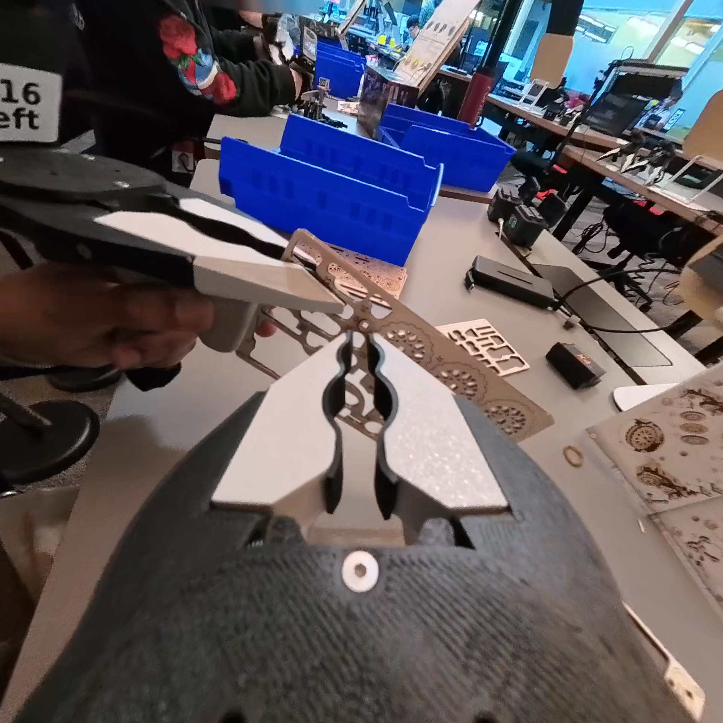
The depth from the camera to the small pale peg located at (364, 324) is one hundred fifty-two millimetres.
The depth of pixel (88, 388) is nine hundred seventy-three millimetres.
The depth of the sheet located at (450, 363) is one hundred fifty-two millimetres.
